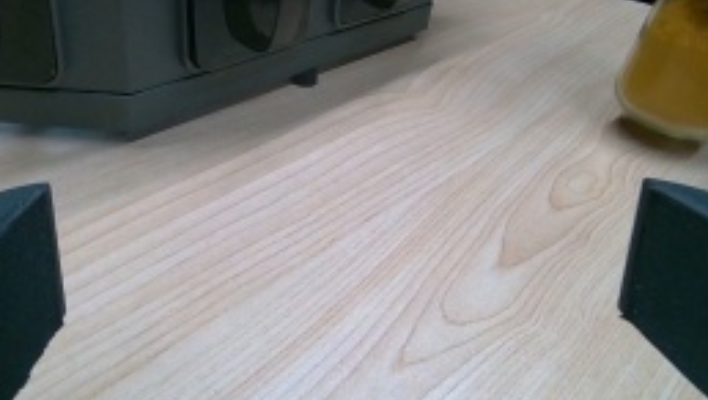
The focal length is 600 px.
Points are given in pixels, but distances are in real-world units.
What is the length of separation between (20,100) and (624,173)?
307 mm

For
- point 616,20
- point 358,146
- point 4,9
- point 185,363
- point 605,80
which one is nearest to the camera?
point 185,363

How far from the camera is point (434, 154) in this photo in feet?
1.047

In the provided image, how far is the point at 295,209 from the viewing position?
0.869 ft

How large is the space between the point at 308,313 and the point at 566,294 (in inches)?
4.02

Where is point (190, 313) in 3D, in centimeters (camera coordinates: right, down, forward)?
(-5.8, 4.0, 20.7)

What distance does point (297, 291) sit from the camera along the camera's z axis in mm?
224

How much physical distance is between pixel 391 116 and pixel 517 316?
0.154 meters

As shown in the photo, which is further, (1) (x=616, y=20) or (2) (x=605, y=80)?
(1) (x=616, y=20)

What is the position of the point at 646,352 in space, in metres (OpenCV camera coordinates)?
(0.101, 0.053, 0.226)

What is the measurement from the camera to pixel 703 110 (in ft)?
1.053

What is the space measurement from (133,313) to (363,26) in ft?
0.834

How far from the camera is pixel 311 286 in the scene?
227 millimetres

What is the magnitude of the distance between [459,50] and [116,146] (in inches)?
10.55

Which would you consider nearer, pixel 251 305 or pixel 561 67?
pixel 251 305

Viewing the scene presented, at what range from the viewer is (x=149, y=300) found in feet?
0.686

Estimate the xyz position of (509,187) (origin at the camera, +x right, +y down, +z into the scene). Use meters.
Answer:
(0.074, -0.006, 0.302)

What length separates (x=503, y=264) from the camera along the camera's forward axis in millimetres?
254

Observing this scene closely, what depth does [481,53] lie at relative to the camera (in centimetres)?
45.0

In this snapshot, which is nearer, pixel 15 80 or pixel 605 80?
pixel 15 80

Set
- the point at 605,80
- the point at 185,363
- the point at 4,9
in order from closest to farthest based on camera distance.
the point at 185,363 → the point at 4,9 → the point at 605,80

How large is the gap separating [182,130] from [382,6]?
15.7cm

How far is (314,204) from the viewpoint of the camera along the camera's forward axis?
0.269 metres
